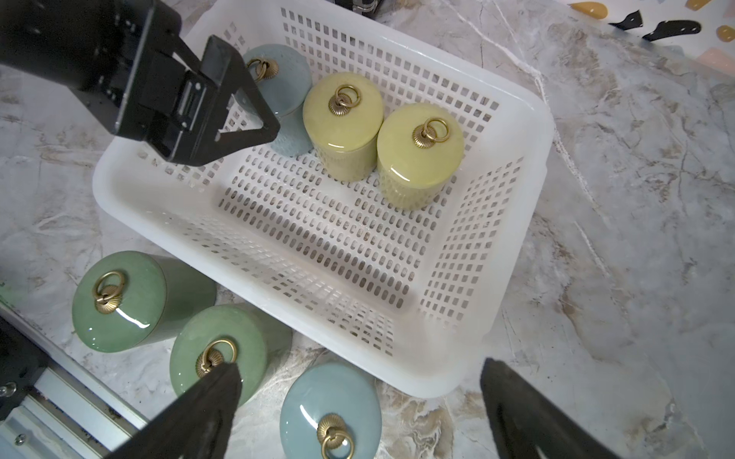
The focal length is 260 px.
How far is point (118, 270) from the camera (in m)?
0.220
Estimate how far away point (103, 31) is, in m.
0.123
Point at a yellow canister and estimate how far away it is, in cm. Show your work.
Location: (419, 137)
Endpoints: (378, 157), (463, 154)
Span in pixels = √((463 - 378)² + (157 - 154)²) = 85 px
Actual span ≈ 7.6 cm
Distance from the camera = focal length · actual span / span in pixels = 260 · 7.6 / 85 = 23.2 cm
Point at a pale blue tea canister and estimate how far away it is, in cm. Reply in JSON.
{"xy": [276, 64], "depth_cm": 24.7}
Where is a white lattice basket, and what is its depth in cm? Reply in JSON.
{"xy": [389, 282], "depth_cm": 30.6}
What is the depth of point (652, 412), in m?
0.272
